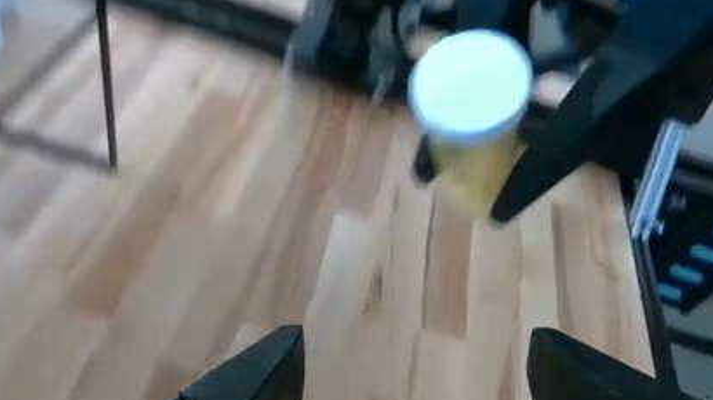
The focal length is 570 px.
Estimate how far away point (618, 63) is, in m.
0.17
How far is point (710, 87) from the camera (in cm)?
17.2
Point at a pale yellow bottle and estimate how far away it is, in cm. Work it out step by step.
Pixel: (470, 75)
Edges: (412, 110), (518, 130)
Span in the image = √((518 − 412)² + (130 − 110)²) = 108 px
True span ≈ 2.7 cm
Distance from the camera = focal length × true span / span in the image = 570 × 2.7 / 108 = 14.2 cm
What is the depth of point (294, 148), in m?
0.57
